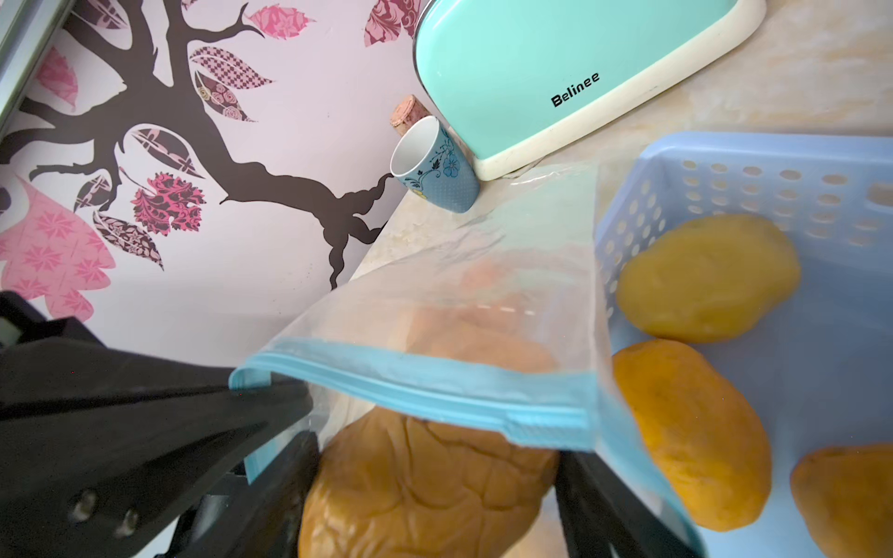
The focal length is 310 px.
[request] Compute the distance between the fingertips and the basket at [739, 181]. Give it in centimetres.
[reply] 21.8
